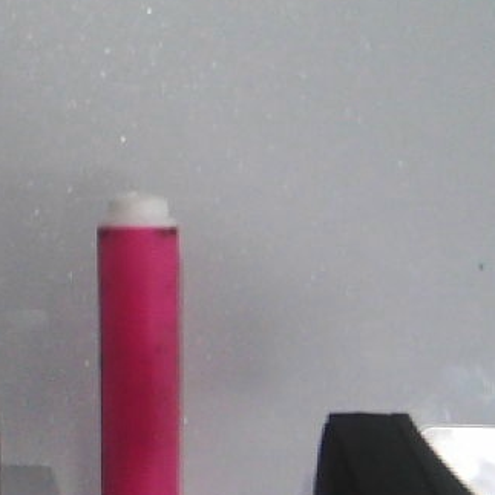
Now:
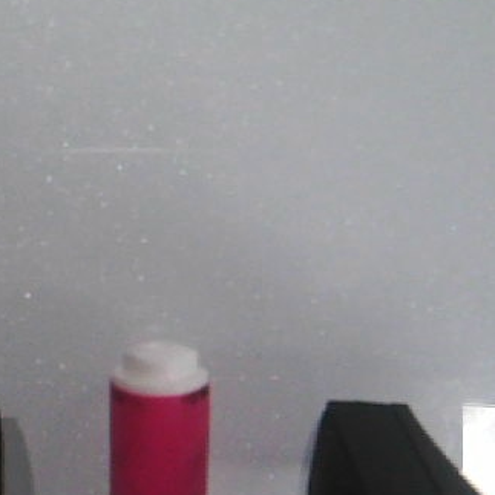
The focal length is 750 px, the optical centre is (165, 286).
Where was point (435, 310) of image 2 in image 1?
[359, 175]
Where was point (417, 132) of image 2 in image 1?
[339, 32]
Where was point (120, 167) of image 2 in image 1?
[105, 64]
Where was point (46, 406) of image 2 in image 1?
[49, 259]
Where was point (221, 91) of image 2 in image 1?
[184, 2]
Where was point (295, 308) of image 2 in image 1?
[247, 176]
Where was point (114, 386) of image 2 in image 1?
[101, 228]
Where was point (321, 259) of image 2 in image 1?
[266, 135]
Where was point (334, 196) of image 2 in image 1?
[276, 85]
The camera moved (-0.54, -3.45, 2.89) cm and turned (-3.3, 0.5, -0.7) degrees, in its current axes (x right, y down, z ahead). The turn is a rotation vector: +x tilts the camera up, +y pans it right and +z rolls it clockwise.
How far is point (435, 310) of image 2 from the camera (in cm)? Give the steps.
In image 1: (359, 175)
Lens distortion: small
With the camera's turn undone = (359, 175) rotated by (3.3, -0.5, 0.7) degrees = (356, 133)
Parallax in y = 133 − 310 = -177 px
Pixels from centre = 133 − 286 = -153 px
Depth = (focal length × move down − pixels from centre × move ahead) ÷ parallax = (750 × (-3.45) − (-153) × 2.89) ÷ (-177) = (-2587.5 − (-442.17)) ÷ (-177) = -2145.33 ÷ (-177) = 12.1 cm
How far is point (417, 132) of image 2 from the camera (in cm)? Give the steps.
In image 1: (339, 32)
Lens distortion: small
With the camera's turn undone = (339, 32) rotated by (3.3, -0.5, 0.7) degrees = (339, -14)
Parallax in y = -14 − 132 = -146 px
Pixels from centre = -14 − 286 = -300 px
Depth = (focal length × move down − pixels from centre × move ahead) ÷ parallax = (750 × (-3.45) − (-300) × 2.89) ÷ (-146) = (-2587.5 − (-867)) ÷ (-146) = -1720.5 ÷ (-146) = 11.8 cm
